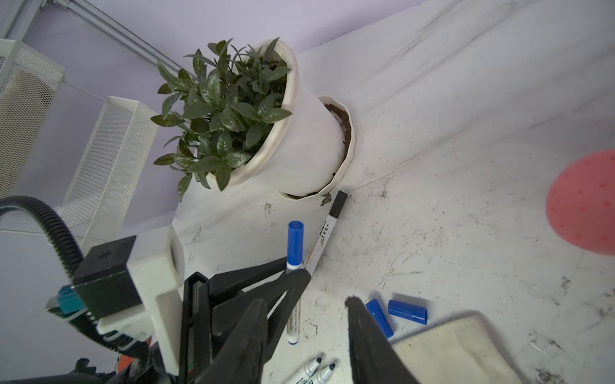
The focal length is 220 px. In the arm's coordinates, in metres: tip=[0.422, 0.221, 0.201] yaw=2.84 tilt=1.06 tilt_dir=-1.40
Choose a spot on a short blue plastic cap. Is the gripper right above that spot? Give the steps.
Short blue plastic cap: at (413, 312)
Spot straight below the gripper: (410, 297)
Offset right in the picture ≈ 0.003 m
Offset up in the picture ≈ -0.012 m
Picture right, in the arm's axes = (cos(yaw), sin(yaw)) = (cos(2.84), sin(2.84)) = (-0.955, 0.297)
Picture up, in the arm's axes = (-sin(yaw), cos(yaw)) = (-0.297, -0.955)
Move = offset right × picture right + offset up × picture up = 0.003 × (-0.955, 0.297) + (-0.012) × (-0.297, -0.955) = (0.001, 0.012) m
Target = tip + move = (0.422, 0.221) + (0.001, 0.012) = (0.423, 0.233) m
Length of the move = √(0.001² + 0.012²) = 0.012 m
Lined up (within 0.02 m)? 0.012 < 0.02, so yes
